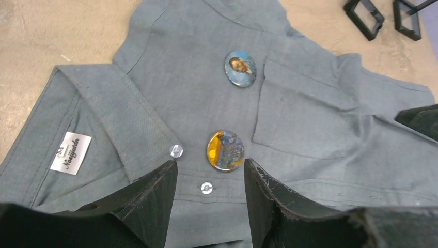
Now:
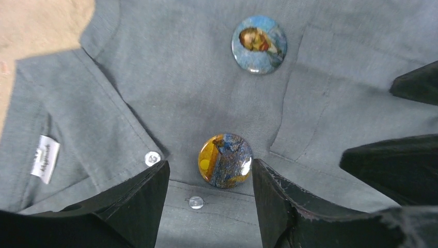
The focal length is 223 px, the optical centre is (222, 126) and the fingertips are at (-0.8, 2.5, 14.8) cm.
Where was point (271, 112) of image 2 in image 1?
[251, 113]
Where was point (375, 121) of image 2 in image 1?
[310, 116]
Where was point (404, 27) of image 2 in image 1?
[312, 63]
